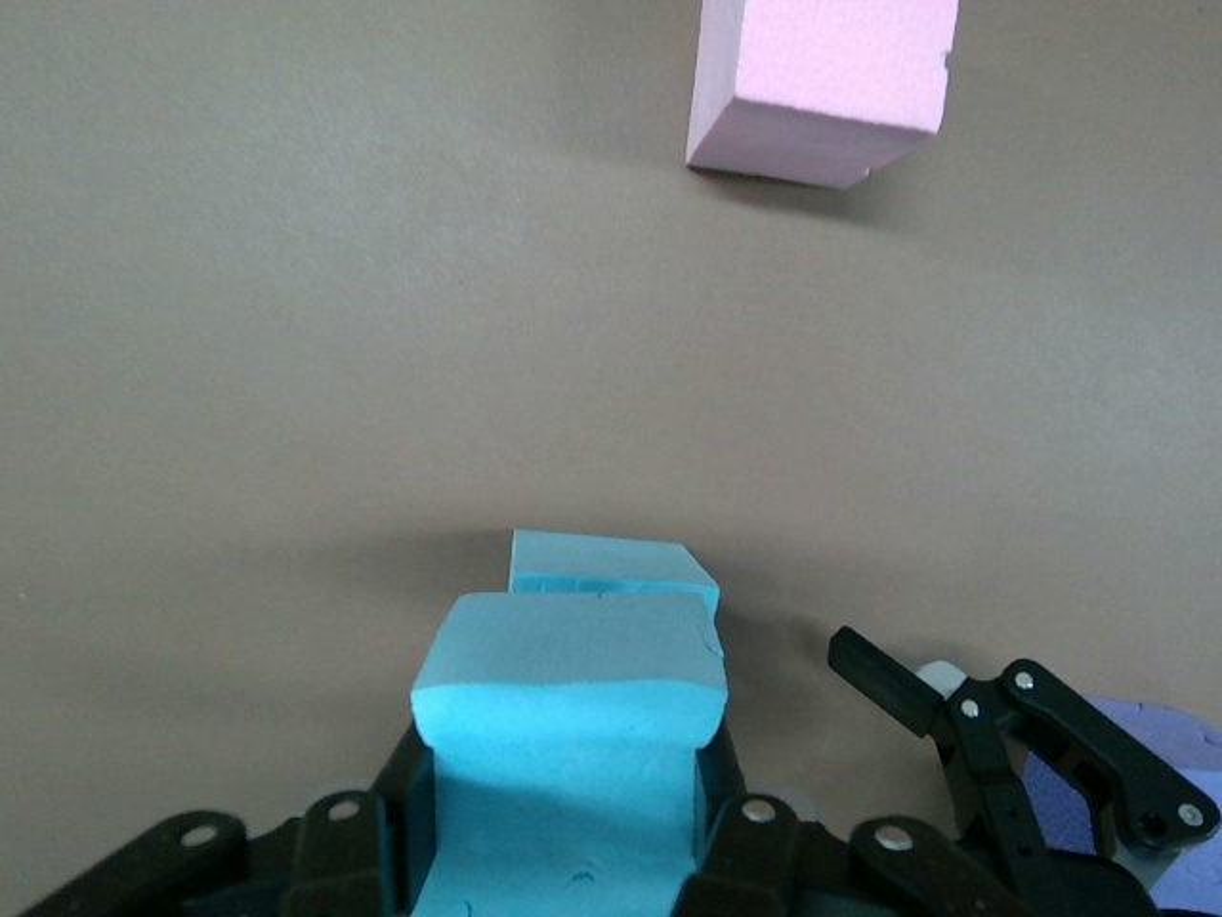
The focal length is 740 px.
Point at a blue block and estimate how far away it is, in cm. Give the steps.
Location: (566, 707)
Edge pixels: (436, 756), (694, 754)
Size in pixels = √((694 - 436)² + (756 - 754)²) = 258 px
Actual size ≈ 4.8 cm
Distance = focal length · actual size / size in pixels = 740 · 4.8 / 258 = 13.8 cm
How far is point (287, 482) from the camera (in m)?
0.26
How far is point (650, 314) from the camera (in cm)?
26.1
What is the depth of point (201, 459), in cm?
25.1
